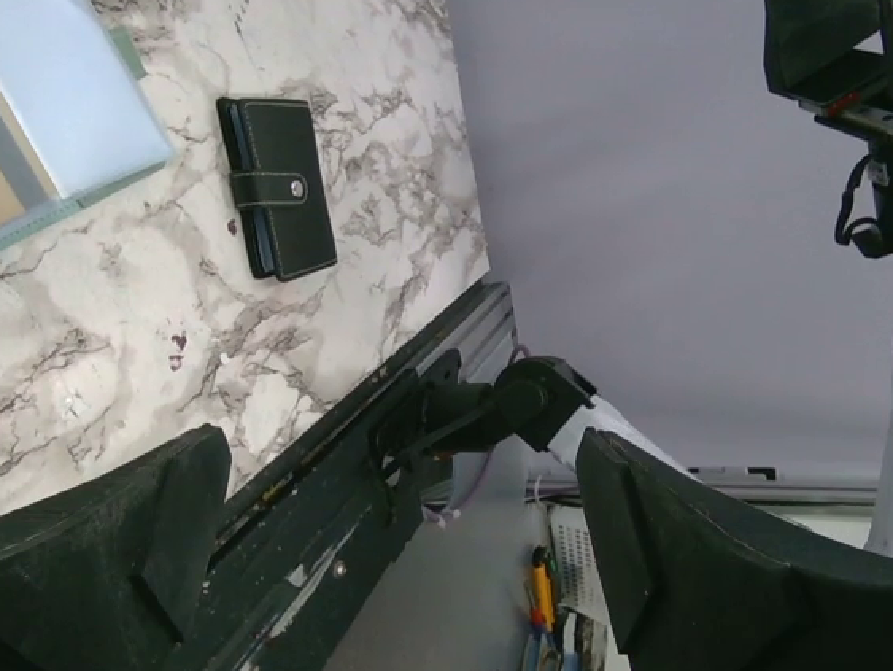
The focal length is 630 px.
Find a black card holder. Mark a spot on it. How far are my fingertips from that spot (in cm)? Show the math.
Where the fingertips would meet: at (401, 444), depth ~ 14.9 cm
Black card holder: at (270, 143), depth ~ 36.1 cm
Ahead = object depth - fingertip depth = 36.1 - 14.9 = 21.2 cm
Right of the fingertips ~ -8.6 cm
Down from the fingertips ~ -14.8 cm
Distance = sqrt(ahead**2 + right**2 + down**2) = sqrt(21.2**2 + (-8.6)**2 + (-14.8)**2) = 27.2 cm
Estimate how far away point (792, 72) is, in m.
0.367
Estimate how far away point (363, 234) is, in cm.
49.9
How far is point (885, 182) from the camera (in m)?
0.396
